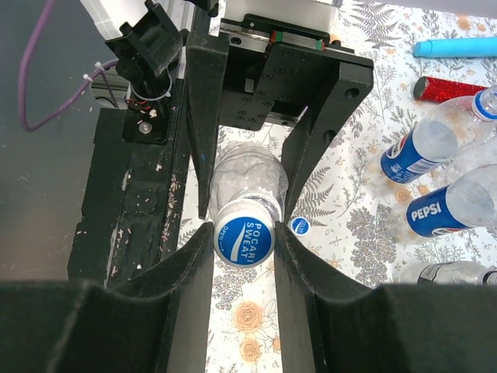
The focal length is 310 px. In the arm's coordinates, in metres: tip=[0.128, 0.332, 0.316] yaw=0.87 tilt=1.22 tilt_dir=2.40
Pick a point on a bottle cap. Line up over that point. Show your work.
Bottle cap: at (244, 224)
Spot straight below the gripper: (245, 229)
Offset right in the image ~ -0.002 m
Offset up in the image ~ -0.001 m
Image right, in the arm's axes = (cos(yaw), sin(yaw)) = (cos(0.87), sin(0.87)) = (0.645, 0.764)
Image up, in the arm's axes = (-sin(yaw), cos(yaw)) = (-0.764, 0.645)
Move = offset right * image right + offset up * image up = -0.002 * (0.645, 0.764) + (-0.001) * (-0.764, 0.645) = (-0.001, -0.002) m
Goal = tip + move = (0.128, 0.332) + (-0.001, -0.002) = (0.127, 0.330) m
Length of the move = sqrt((-0.001)**2 + (-0.002)**2) = 0.002 m
Already lined up (within 0.02 m)? 0.002 < 0.02, so yes
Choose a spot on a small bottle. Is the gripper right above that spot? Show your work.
Small bottle: at (249, 183)
Spot straight below the gripper: (245, 229)
Offset right in the image ~ 0.004 m
Offset up in the image ~ 0.034 m
Image right, in the arm's axes = (cos(yaw), sin(yaw)) = (cos(0.87), sin(0.87)) = (0.645, 0.764)
Image up, in the arm's axes = (-sin(yaw), cos(yaw)) = (-0.764, 0.645)
Move = offset right * image right + offset up * image up = 0.004 * (0.645, 0.764) + 0.034 * (-0.764, 0.645) = (-0.023, 0.025) m
Goal = tip + move = (0.128, 0.332) + (-0.023, 0.025) = (0.105, 0.357) m
Length of the move = sqrt((-0.023)**2 + 0.025**2) = 0.034 m
Lined up (within 0.02 m)? 0.034 >= 0.02, so no
